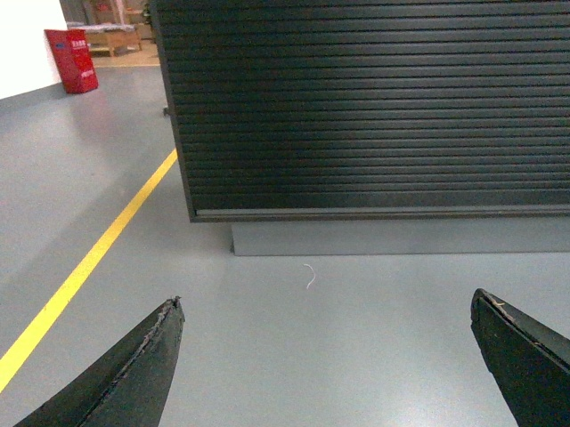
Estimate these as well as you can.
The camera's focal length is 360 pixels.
Q1. Which is closer to the camera if you compare the surface at (207, 92) and the surface at (213, 214)? Use a full sentence.
A1. In this photo, of the surface at (207, 92) and the surface at (213, 214), the one closer to the camera is the surface at (207, 92).

Q2. Which is closer to the camera if you compare the surface at (415, 56) and the surface at (343, 198)? Use a full sentence.
A2. In this photo, of the surface at (415, 56) and the surface at (343, 198), the one closer to the camera is the surface at (415, 56).

Q3. Which is closer to the camera if you compare the checkout at (374, 107) and the surface at (385, 215)? Use a full sentence.
A3. In this photo, of the checkout at (374, 107) and the surface at (385, 215), the one closer to the camera is the checkout at (374, 107).

